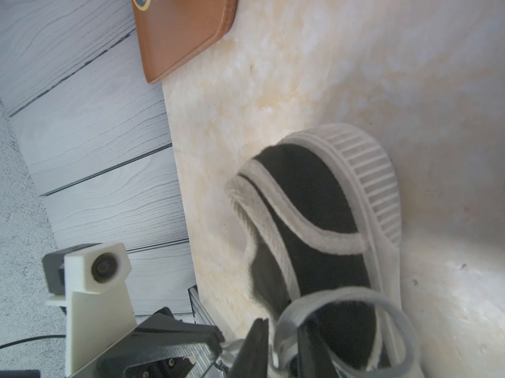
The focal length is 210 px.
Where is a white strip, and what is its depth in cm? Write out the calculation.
Location: (320, 237)
Opposite edges: (253, 182), (355, 254)
Size in pixels = √((355 - 253)² + (254 - 182)²) = 125 px
Real size ≈ 5.0 cm
Distance from the camera = focal length × real size / size in pixels = 210 × 5.0 / 125 = 8.4 cm
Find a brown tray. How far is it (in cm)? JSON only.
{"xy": [179, 26], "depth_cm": 27.5}
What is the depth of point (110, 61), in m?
0.398
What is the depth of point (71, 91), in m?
0.384
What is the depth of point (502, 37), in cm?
7.8
